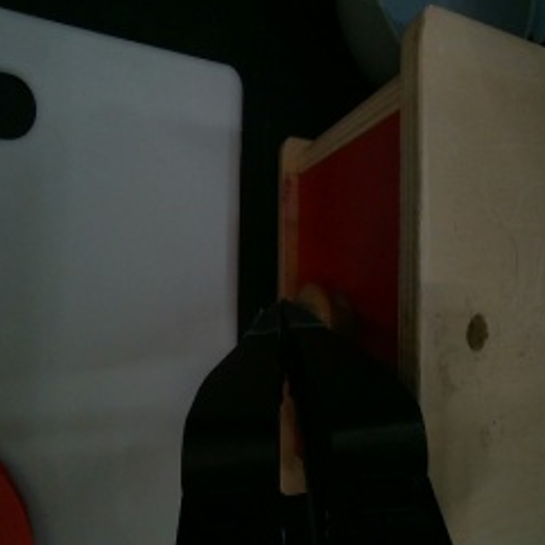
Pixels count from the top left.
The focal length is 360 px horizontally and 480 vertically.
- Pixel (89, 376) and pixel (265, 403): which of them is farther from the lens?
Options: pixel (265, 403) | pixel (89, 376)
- pixel (89, 376)
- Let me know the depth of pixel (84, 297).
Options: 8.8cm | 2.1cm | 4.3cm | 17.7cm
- 17.7cm
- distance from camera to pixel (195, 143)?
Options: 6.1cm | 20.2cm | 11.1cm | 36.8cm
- 20.2cm
